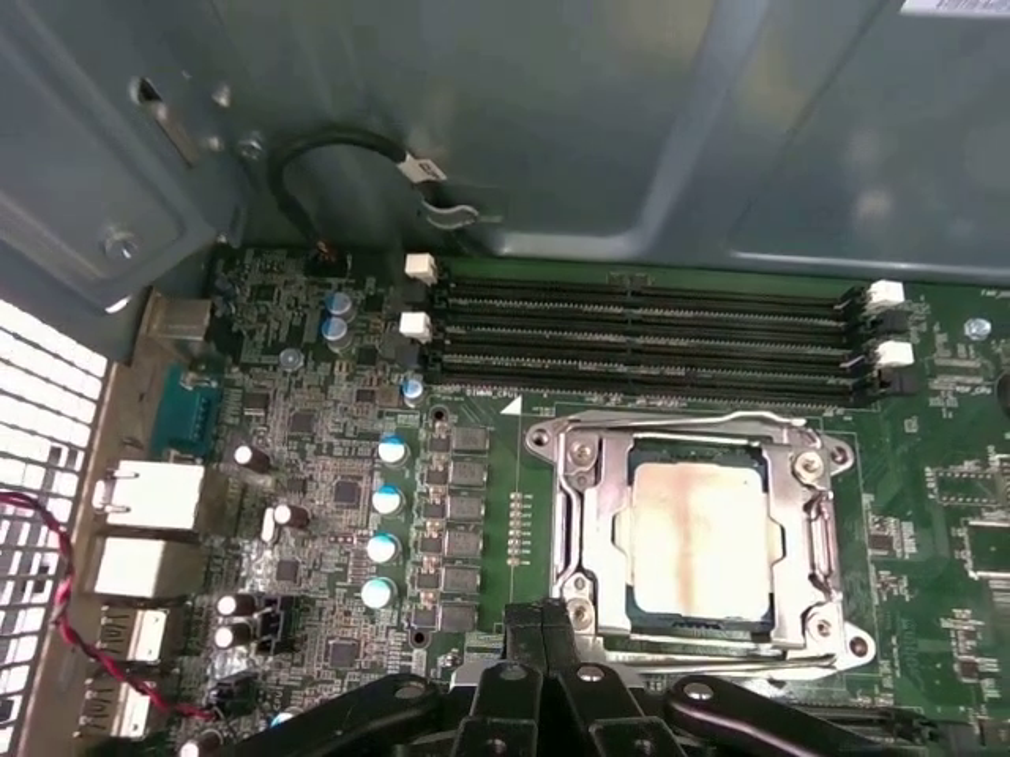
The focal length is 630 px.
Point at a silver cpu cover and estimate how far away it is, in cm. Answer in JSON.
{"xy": [720, 552], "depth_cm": 17.9}
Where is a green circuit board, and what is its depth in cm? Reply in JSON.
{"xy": [923, 497], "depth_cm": 19.2}
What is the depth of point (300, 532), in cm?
18.7
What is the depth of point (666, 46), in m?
0.133
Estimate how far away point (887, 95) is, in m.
0.140
